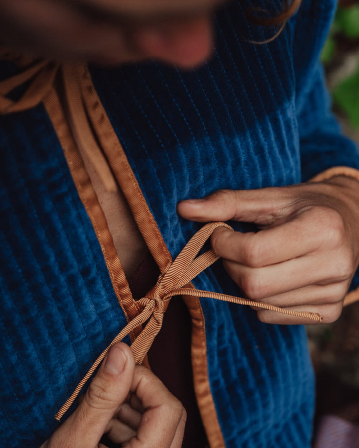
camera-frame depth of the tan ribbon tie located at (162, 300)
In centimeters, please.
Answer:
29.9
